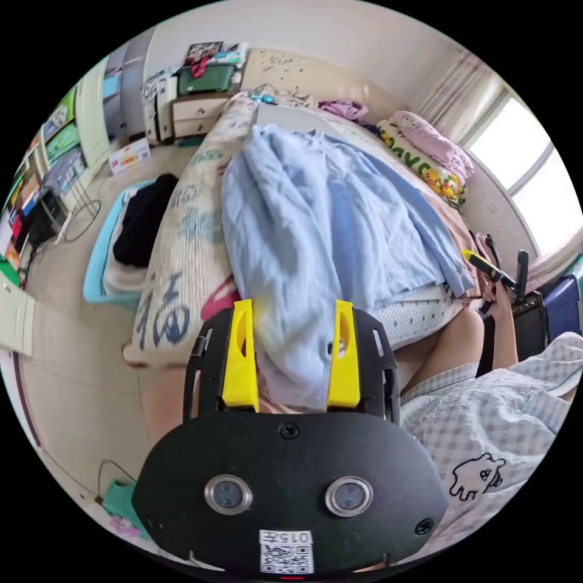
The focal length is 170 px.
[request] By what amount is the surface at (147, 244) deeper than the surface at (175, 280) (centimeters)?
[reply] 21.9 cm.
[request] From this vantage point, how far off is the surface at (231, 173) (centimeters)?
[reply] 28.6 cm.
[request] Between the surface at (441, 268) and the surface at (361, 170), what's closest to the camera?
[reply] The surface at (441, 268).
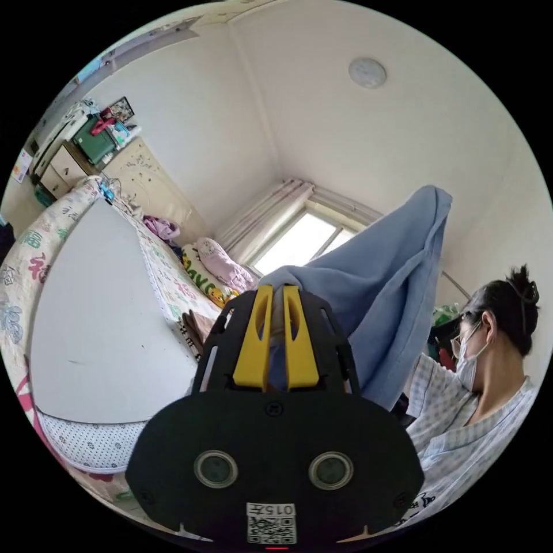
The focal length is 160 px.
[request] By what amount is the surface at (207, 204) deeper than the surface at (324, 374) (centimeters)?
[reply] 231.4 cm.
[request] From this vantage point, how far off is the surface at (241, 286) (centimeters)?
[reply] 183.5 cm.
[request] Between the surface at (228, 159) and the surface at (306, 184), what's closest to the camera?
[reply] The surface at (228, 159).
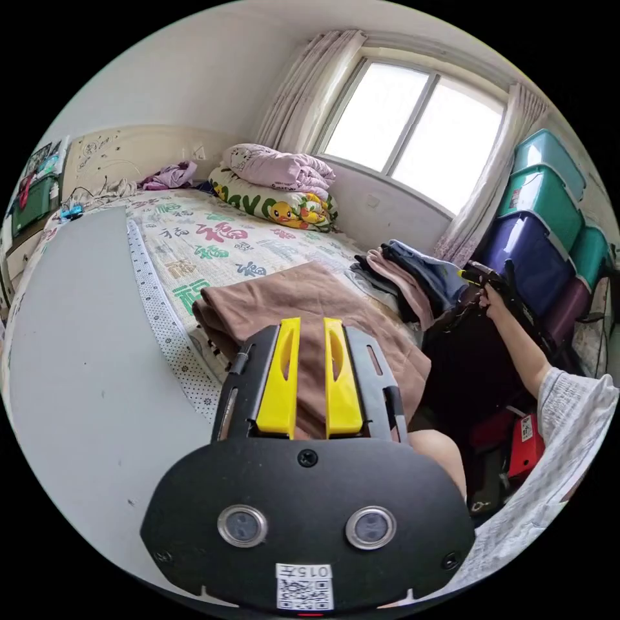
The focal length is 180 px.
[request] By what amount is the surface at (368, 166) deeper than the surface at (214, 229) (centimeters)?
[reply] 63.1 cm.
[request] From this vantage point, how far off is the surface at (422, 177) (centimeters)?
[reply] 107.8 cm.
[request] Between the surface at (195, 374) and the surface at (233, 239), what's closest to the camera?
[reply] The surface at (195, 374).
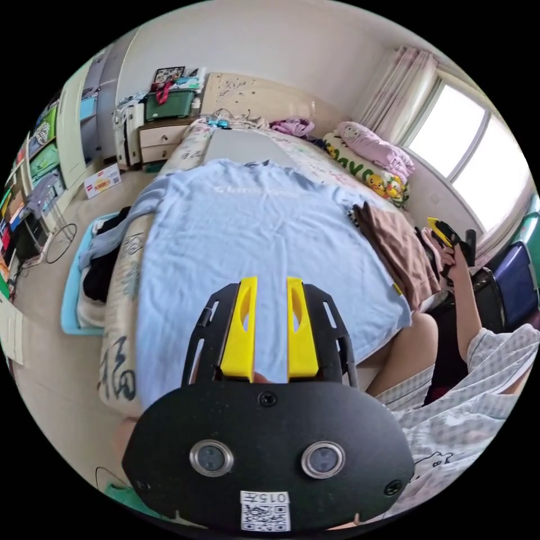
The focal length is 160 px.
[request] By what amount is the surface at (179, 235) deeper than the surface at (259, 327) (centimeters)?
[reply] 4.9 cm.
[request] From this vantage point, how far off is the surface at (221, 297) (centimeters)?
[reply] 9.9 cm.
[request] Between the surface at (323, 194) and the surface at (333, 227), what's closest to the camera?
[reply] The surface at (333, 227).
